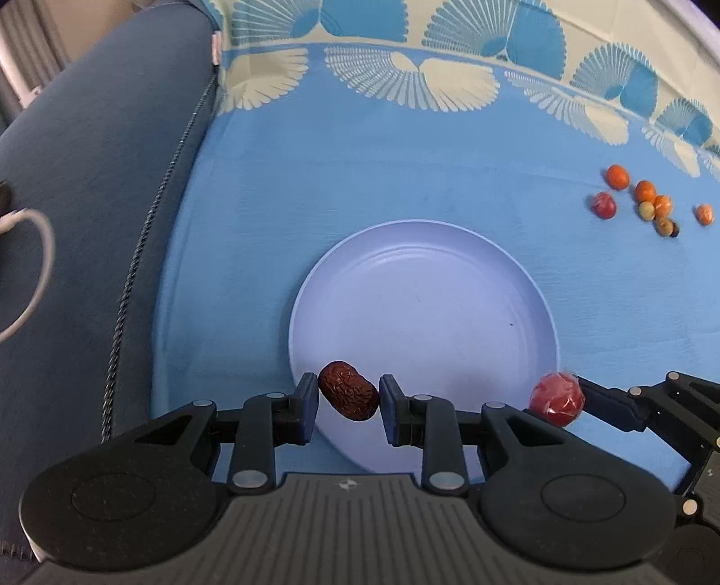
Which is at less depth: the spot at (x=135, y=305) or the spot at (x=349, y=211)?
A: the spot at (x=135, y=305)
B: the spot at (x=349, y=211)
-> A
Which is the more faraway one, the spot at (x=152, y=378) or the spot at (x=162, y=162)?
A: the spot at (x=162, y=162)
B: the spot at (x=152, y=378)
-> A
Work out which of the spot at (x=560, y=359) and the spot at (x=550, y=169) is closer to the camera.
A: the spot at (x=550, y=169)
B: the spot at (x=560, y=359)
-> B
